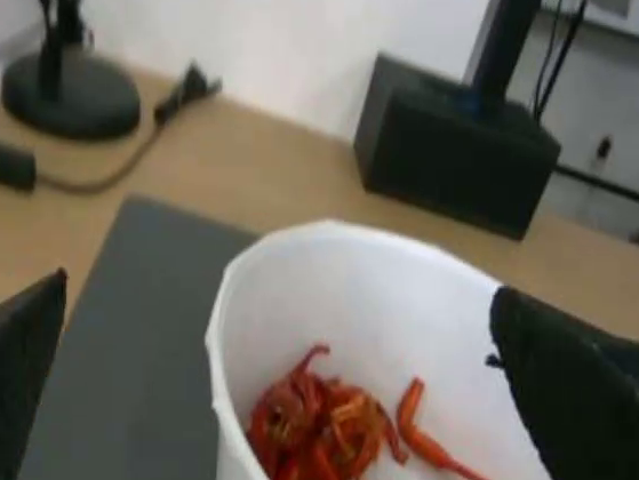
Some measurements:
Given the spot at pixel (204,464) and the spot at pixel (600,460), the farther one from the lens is the spot at pixel (204,464).
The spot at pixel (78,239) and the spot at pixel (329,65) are 0.423 metres apart.
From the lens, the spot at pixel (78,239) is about 0.432 metres away.
